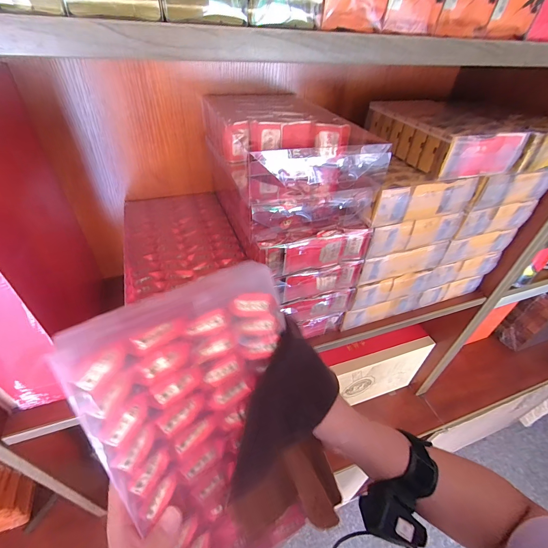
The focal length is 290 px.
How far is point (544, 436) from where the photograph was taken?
5.290 feet

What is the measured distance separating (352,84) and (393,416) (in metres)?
0.888

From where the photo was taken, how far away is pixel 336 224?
1.333 ft

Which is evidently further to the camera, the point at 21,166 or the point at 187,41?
the point at 21,166

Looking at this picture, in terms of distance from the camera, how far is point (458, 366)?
1.014 metres

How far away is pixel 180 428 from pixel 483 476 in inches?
13.43

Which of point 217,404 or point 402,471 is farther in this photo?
point 402,471

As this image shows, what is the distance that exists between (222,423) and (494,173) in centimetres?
47.9

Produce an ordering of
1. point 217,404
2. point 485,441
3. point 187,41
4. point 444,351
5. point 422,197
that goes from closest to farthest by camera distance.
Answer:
point 187,41, point 217,404, point 422,197, point 444,351, point 485,441

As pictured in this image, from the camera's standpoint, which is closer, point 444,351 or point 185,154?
point 185,154

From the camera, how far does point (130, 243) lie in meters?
0.437

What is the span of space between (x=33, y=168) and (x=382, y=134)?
21.57 inches

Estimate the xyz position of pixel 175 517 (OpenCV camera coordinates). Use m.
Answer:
(-0.075, 0.187, 0.224)

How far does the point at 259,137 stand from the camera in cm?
39.6

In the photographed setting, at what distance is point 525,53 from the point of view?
0.943 feet

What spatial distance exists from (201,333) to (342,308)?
0.319m

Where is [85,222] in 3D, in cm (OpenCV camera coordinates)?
(-34.5, -9.4, 53.3)

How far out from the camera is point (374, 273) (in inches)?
18.31

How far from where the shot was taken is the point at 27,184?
1.435ft

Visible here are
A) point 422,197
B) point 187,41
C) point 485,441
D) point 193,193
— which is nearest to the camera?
point 187,41

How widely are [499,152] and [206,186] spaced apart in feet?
1.532

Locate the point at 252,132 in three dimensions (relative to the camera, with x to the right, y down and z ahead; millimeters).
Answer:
(-29, -189, 390)

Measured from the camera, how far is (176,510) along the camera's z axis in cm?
22.6
